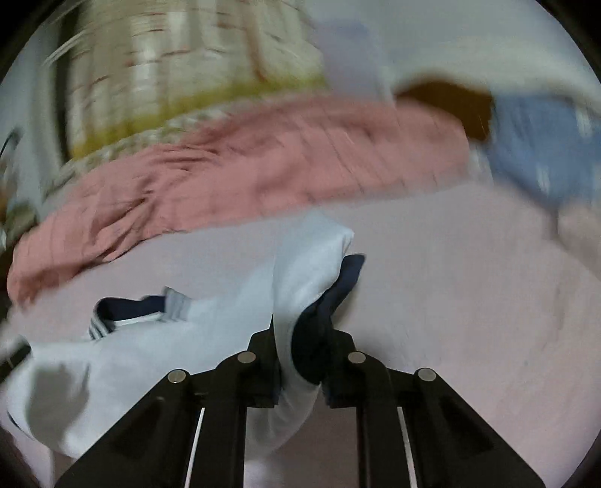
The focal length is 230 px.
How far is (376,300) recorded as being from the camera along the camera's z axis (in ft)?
0.81

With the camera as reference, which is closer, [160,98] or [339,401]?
[339,401]

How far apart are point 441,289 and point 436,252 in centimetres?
8.2

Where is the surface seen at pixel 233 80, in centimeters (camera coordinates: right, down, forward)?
(-29.4, -75.8, 77.5)

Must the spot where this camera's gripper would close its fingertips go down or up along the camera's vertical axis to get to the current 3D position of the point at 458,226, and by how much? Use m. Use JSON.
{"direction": "up", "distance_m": 0.082}

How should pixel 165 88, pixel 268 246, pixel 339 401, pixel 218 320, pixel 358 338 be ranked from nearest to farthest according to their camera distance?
pixel 339 401
pixel 358 338
pixel 218 320
pixel 268 246
pixel 165 88

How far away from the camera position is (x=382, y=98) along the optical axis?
110.5 centimetres

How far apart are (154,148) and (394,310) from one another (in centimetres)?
81.4

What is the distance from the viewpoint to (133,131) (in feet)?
2.57

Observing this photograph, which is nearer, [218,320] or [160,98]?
[218,320]

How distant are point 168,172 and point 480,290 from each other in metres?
0.74

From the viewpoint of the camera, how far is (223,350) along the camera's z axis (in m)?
0.20

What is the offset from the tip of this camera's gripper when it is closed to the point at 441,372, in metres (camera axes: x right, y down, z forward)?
(0.122, 0.069, 0.025)

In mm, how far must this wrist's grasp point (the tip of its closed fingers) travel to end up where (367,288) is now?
157

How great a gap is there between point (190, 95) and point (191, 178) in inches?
23.65

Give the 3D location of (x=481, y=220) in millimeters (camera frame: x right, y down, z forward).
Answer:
(353, -63, 344)

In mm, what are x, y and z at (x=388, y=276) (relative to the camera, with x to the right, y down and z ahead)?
(113, 30, 278)

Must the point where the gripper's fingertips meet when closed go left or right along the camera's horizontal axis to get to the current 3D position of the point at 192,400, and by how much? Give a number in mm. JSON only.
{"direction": "left", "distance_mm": 37}

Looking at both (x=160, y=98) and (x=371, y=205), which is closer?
(x=371, y=205)

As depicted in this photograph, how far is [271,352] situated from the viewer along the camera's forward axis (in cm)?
8.4

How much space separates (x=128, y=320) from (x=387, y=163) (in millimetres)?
616

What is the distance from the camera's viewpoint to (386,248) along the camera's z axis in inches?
12.92

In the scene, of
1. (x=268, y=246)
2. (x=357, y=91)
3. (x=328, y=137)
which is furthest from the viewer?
(x=357, y=91)

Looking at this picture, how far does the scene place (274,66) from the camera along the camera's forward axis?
81.3 centimetres

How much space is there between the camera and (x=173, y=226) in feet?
1.63

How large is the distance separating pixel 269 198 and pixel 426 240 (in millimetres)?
322

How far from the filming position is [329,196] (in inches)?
19.17
